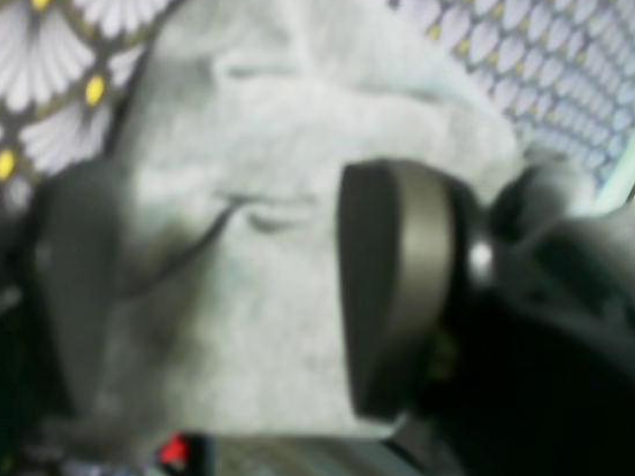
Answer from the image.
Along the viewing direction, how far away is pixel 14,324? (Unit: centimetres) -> 8.1 centimetres.
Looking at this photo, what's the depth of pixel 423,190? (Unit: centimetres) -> 9.2 centimetres.
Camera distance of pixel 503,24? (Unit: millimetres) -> 308 millimetres.
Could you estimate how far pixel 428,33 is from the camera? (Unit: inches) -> 10.1 inches.
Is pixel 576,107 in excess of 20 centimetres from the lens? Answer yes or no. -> Yes.
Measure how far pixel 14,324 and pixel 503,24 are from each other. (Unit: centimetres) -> 28.3 centimetres.
